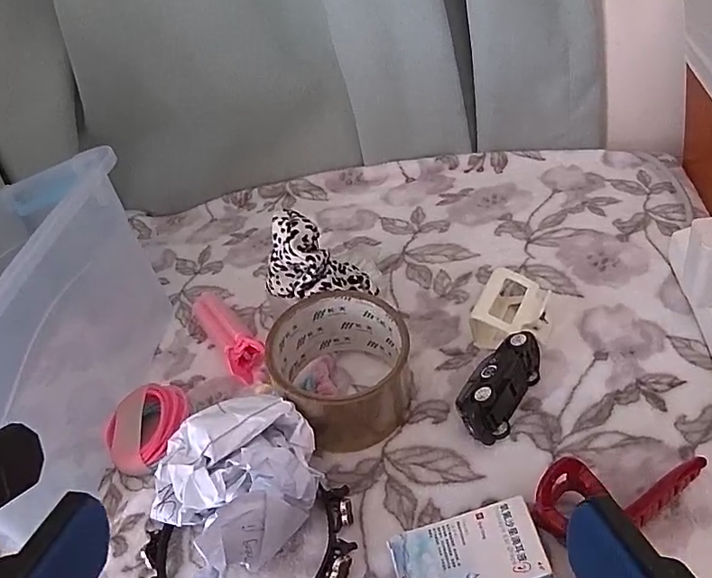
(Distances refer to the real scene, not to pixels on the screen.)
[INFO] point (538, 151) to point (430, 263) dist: 19 cm
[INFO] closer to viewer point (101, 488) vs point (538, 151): point (101, 488)
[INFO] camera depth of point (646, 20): 43 cm
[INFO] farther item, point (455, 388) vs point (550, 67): point (550, 67)
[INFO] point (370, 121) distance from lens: 52 cm
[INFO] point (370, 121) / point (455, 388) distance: 29 cm
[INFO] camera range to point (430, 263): 45 cm
